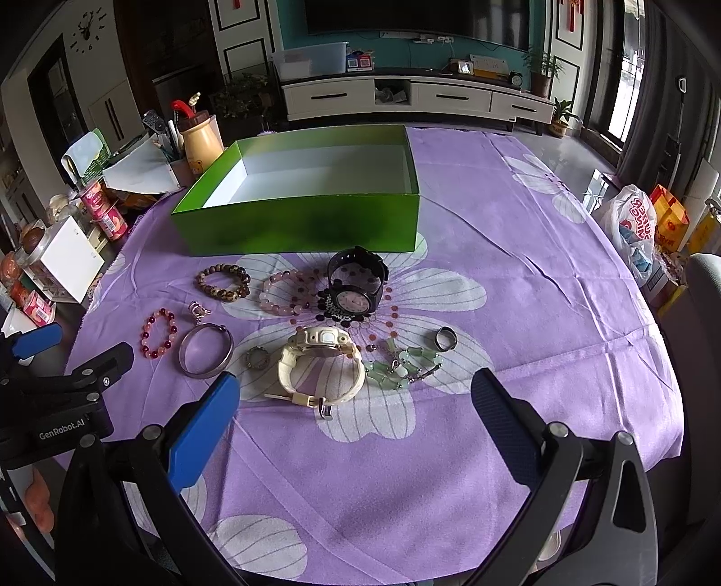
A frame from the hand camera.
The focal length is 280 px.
- the cream watch at (320, 365) camera distance: 223 mm
- greater camera distance (the spot at pixel (302, 524), the spot at pixel (573, 351)): the spot at pixel (573, 351)
- lens-to-empty green box at (302, 234) distance: 280 mm
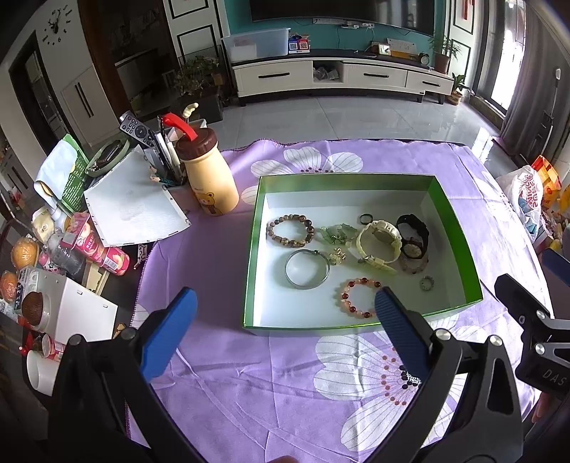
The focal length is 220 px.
- the green box at (456, 229) camera distance: 231 mm
- greater camera distance (the cream watch at (379, 242), the spot at pixel (248, 121)): the spot at pixel (248, 121)
- lens-to-remote at (137, 130) distance: 346 mm
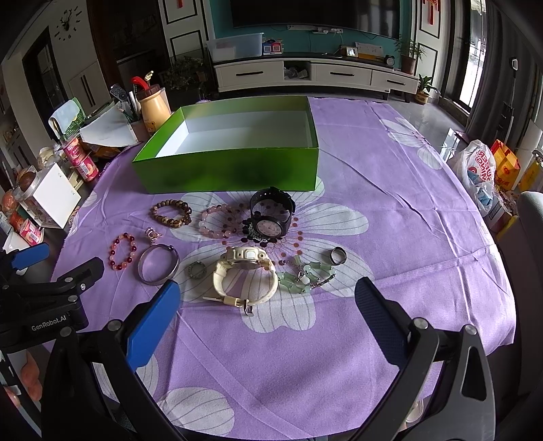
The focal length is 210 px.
- the cream watch at (245, 275) camera distance: 225 mm
- greater camera distance (the spot at pixel (303, 164), the spot at pixel (134, 154)): the spot at pixel (134, 154)
- lens-to-spot at pixel (286, 141) distance: 373 mm
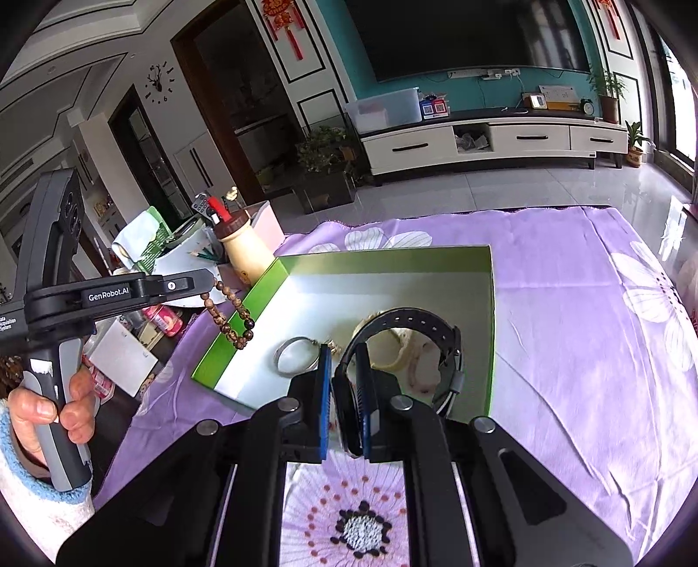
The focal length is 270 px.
- the black watch at (419, 327) camera distance: 132 mm
- greater camera distance (the spot at pixel (309, 142), the spot at pixel (463, 262)): the spot at pixel (309, 142)
- lens-to-spot at pixel (314, 109) distance: 1752 mm
